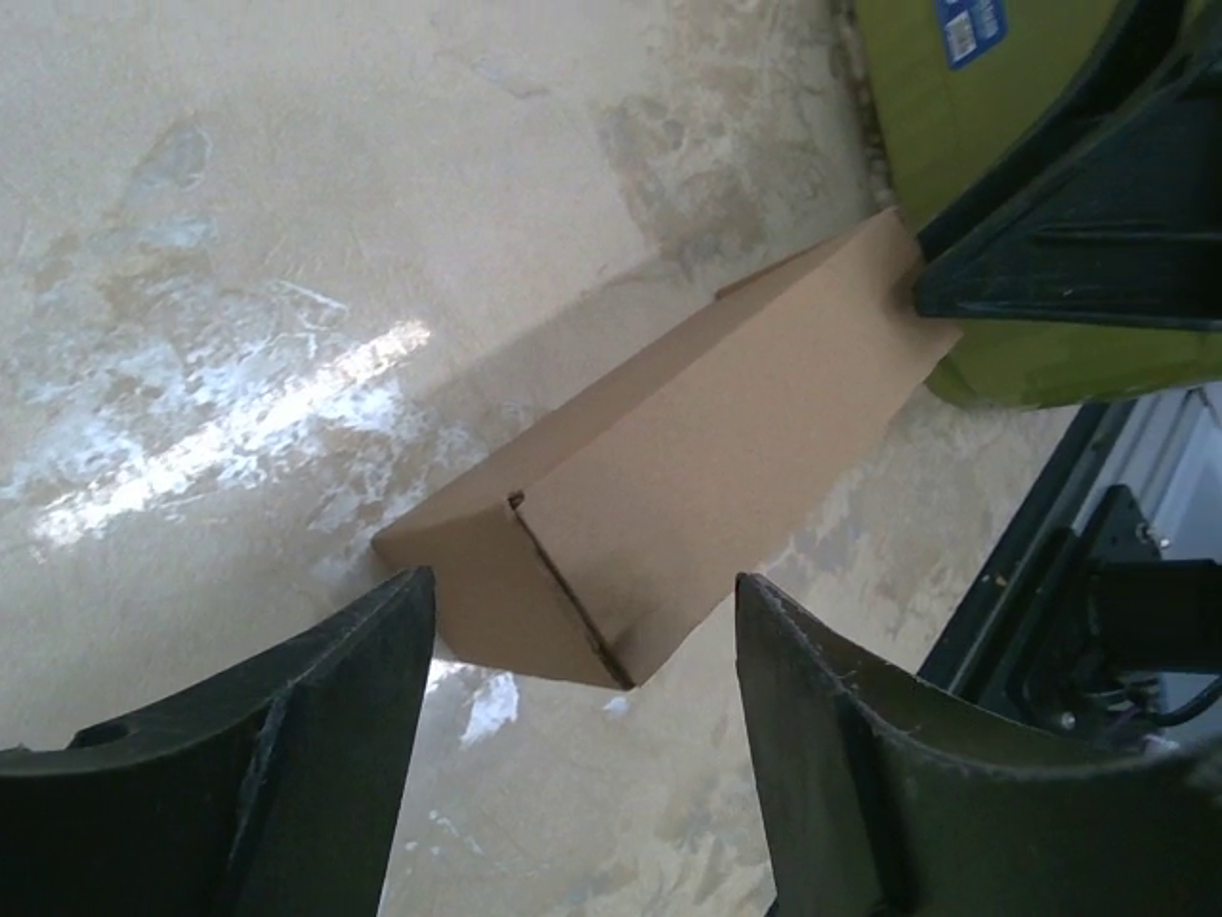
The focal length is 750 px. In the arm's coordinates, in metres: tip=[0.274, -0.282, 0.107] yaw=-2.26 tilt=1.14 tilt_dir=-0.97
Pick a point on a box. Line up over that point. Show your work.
Box: pixel (669, 507)
Spot straight below the gripper: (565, 589)
Offset right in the image ≈ 0.024 m
Offset up in the image ≈ 0.020 m
Image right, in the arm's axes = (cos(yaw), sin(yaw)) = (cos(-2.26), sin(-2.26)) = (-0.636, -0.772)
Image up, in the arm's axes = (-sin(yaw), cos(yaw)) = (0.772, -0.636)
Move = offset right × image right + offset up × image up = 0.024 × (-0.636, -0.772) + 0.020 × (0.772, -0.636) = (0.000, -0.031) m
Goal = tip + move = (0.274, -0.282) + (0.000, -0.031) = (0.274, -0.313) m
Distance to move = √(0.000² + (-0.031)²) = 0.031 m
Lined up to begin with (within 0.02 m)? 0.031 ≥ 0.02, so no
